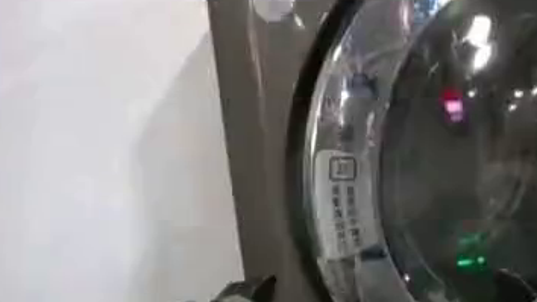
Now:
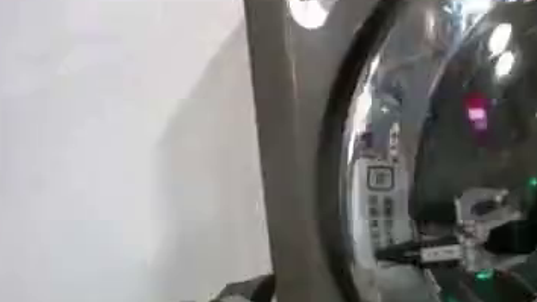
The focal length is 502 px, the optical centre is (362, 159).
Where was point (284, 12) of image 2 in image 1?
[247, 7]
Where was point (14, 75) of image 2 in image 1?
out of view
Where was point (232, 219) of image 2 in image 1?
[213, 220]
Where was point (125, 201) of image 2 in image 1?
[102, 204]
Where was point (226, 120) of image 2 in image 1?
[204, 121]
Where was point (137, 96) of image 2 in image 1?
[112, 98]
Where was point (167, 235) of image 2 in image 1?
[146, 239]
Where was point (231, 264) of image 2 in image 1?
[212, 266]
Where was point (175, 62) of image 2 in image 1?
[150, 64]
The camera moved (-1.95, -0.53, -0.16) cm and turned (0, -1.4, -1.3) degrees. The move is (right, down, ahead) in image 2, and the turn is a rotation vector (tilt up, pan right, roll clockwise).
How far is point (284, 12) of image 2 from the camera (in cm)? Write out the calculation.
Same point in image 1: (247, 7)
Lens distortion: small
Without the rotation = (247, 7) rotated by (0, 1.4, 1.3) degrees = (263, 5)
Shift in x = 263 - 284 = -21 px
Pixels from centre = 263 - 362 = -99 px
Depth = (focal length * move right - pixels from centre * move ahead) / shift = (502 * (-1.95) - (-99) * (-0.16)) / (-21) = (-978.9 - 15.84) / (-21) = -994.74 / (-21) = 47.4 cm
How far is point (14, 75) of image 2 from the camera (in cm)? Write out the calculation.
Same point in image 1: out of view, so can't triangulate
Depth by eye ≈ 115.1 cm
